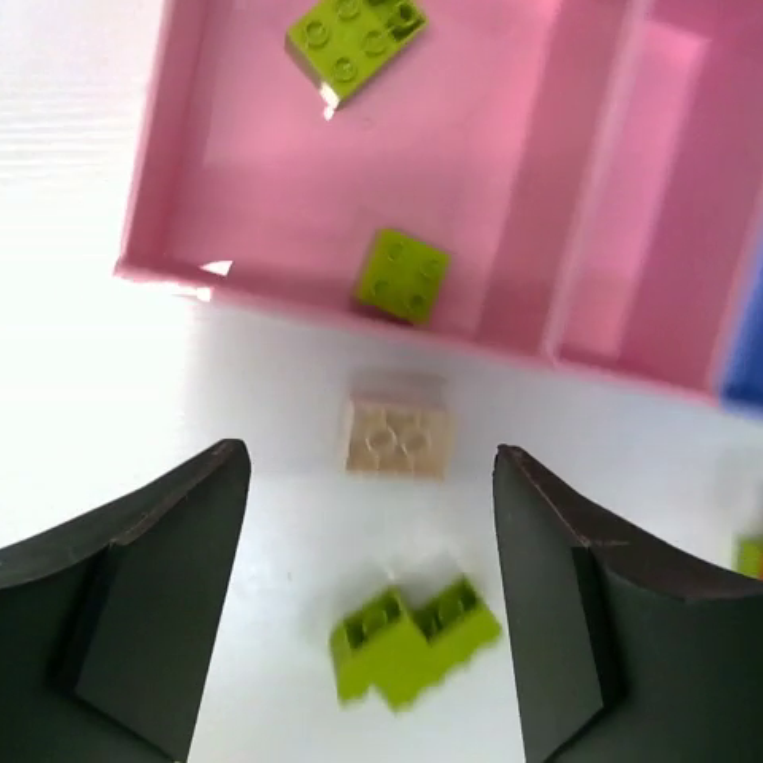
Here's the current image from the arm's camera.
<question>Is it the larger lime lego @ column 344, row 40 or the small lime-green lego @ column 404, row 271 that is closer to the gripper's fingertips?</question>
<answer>the small lime-green lego</answer>
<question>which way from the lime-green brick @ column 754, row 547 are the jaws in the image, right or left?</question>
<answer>left</answer>
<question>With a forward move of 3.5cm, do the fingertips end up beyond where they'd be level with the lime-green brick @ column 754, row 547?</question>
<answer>nope</answer>
